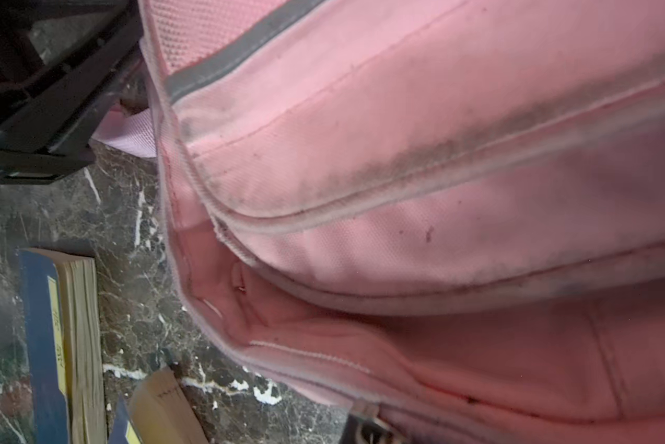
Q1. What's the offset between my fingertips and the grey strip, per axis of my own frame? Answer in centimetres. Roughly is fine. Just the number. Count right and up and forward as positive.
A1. -4, +8, +5

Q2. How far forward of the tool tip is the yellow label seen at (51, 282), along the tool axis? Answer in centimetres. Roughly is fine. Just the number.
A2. 17

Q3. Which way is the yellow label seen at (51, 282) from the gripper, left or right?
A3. left

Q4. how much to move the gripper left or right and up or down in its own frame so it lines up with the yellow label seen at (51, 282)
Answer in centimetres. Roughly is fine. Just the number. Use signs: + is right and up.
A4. -26, -8

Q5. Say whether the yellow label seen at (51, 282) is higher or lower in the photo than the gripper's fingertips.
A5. higher

